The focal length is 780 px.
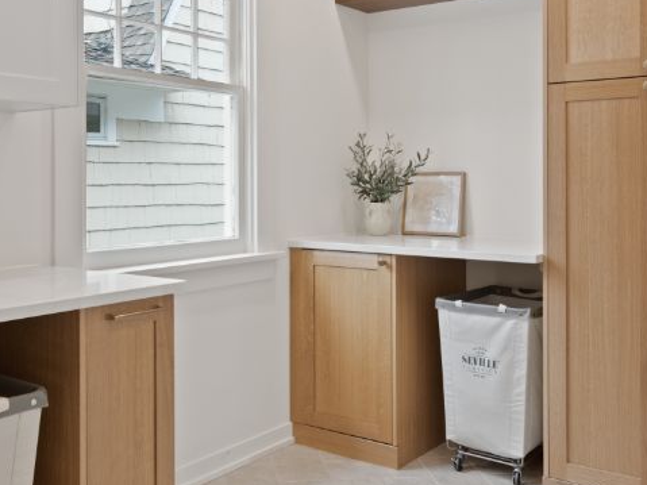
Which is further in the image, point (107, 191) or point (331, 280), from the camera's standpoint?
point (331, 280)

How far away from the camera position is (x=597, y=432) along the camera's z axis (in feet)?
8.44

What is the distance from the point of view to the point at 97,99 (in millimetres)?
2614

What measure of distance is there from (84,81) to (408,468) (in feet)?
6.25

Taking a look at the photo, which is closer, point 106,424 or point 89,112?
point 106,424

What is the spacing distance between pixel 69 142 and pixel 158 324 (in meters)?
0.78

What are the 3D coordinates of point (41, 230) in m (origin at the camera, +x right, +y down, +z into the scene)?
(-0.84, -0.04, 2.32)

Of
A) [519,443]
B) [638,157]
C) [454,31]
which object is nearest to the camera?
[638,157]

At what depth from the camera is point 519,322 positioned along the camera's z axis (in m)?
2.82

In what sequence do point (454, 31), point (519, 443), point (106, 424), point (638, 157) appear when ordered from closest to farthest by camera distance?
point (106, 424)
point (638, 157)
point (519, 443)
point (454, 31)

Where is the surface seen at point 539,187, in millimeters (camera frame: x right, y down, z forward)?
(947, -247, 3403)

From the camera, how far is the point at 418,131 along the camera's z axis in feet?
12.2

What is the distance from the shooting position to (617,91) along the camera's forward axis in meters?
2.45

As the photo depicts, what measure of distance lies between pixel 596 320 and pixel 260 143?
1461mm

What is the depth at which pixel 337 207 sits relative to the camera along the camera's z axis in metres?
3.63

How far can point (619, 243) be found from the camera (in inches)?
97.7

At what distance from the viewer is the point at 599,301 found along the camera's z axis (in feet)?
8.31

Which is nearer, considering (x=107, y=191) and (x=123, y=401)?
(x=123, y=401)

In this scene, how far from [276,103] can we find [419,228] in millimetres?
935

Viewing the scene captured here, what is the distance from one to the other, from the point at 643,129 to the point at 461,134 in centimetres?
123

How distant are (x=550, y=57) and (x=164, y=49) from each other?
138 centimetres

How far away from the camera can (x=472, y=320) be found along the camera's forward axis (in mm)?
2941

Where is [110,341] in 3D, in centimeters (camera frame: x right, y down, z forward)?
(-49, 22, 181)
